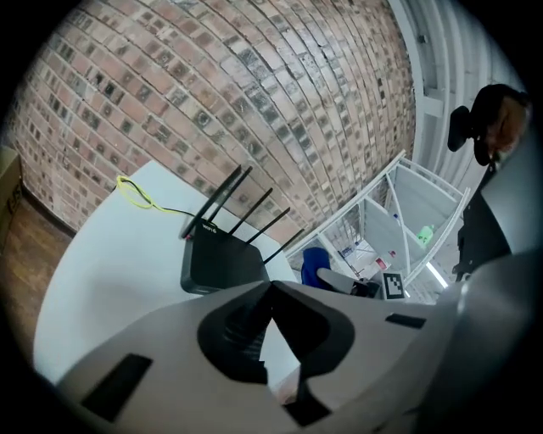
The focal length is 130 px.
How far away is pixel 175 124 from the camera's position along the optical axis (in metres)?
0.305

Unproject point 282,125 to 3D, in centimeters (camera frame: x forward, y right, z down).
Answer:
(43.4, 4.8, -34.1)

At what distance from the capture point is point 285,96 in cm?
36.3

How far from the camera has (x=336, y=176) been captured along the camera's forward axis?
690 mm

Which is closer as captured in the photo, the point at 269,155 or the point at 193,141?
the point at 193,141

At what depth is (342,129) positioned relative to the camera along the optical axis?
512mm

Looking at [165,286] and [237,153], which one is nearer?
[165,286]

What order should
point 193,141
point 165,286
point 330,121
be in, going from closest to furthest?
point 165,286 → point 193,141 → point 330,121

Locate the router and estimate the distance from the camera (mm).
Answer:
[222, 261], 277 mm

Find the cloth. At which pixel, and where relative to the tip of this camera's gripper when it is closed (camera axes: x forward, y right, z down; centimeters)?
(313, 263), offset (13.1, 7.9, 4.7)

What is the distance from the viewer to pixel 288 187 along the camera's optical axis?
0.622 meters

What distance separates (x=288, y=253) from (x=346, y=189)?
618 mm

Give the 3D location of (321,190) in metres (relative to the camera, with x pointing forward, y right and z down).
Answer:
(0.717, 0.305, -0.140)

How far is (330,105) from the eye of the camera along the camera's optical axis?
0.424 m

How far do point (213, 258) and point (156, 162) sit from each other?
0.405 metres

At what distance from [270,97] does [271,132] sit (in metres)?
0.128

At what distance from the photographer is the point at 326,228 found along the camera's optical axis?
87.4 cm

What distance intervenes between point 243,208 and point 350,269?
0.714m

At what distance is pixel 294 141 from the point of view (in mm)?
487
